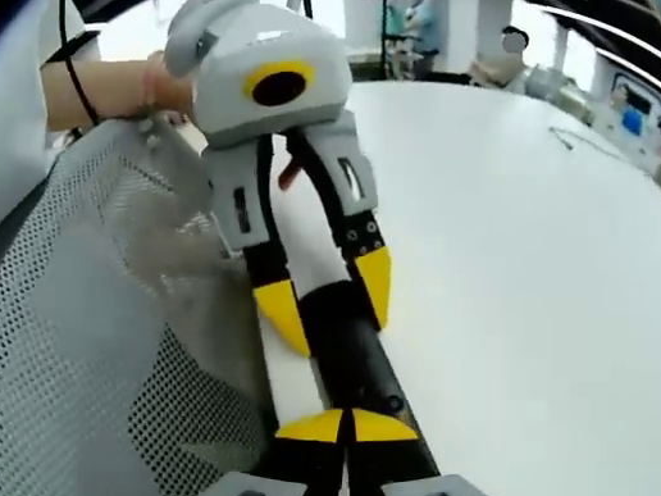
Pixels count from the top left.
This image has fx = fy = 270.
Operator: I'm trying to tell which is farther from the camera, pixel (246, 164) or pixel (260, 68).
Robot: pixel (246, 164)
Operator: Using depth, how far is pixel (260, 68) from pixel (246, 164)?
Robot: about 62 millimetres
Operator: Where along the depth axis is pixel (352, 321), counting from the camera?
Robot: about 155 millimetres
